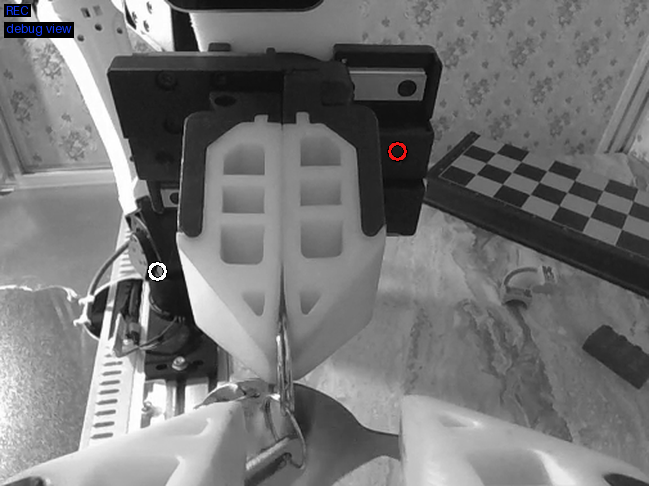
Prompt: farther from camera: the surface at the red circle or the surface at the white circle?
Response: surface at the white circle

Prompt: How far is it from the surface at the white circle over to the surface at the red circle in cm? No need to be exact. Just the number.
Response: 35

